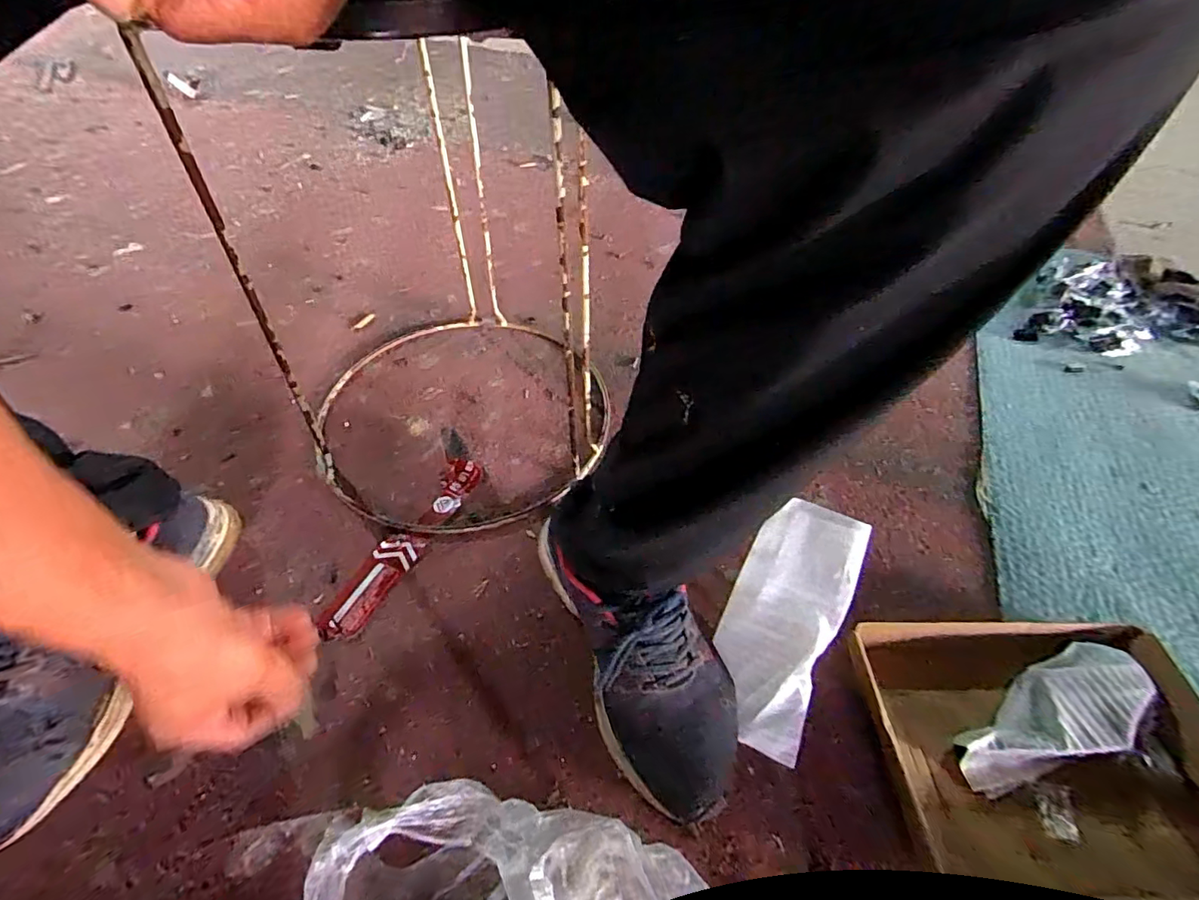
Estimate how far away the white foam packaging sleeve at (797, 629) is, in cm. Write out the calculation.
Opposite edges: (821, 507), (739, 743)
Real span: about 21.3 cm
Span in the image = sqrt((821 - 739)^2 + (743 - 507)^2) = 250 px
Focal length: about 530 px
Distance = focal length * real span / span in the image = 530 * 21.3 / 250 = 45.2 cm
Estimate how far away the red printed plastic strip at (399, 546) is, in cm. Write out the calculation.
Opposite edges: (462, 437), (326, 640)
Real span: about 25.7 cm
Span in the image = sqrt((462 - 326)^2 + (640 - 437)^2) = 244 px
Distance = focal length * real span / span in the image = 530 * 25.7 / 244 = 55.8 cm
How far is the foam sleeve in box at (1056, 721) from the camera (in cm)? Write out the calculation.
Opposite edges: (955, 745), (1152, 680)
Real span: about 17.2 cm
Span in the image = sqrt((1152 - 955)^2 + (745 - 680)^2) = 207 px
Distance = focal length * real span / span in the image = 530 * 17.2 / 207 = 44.0 cm
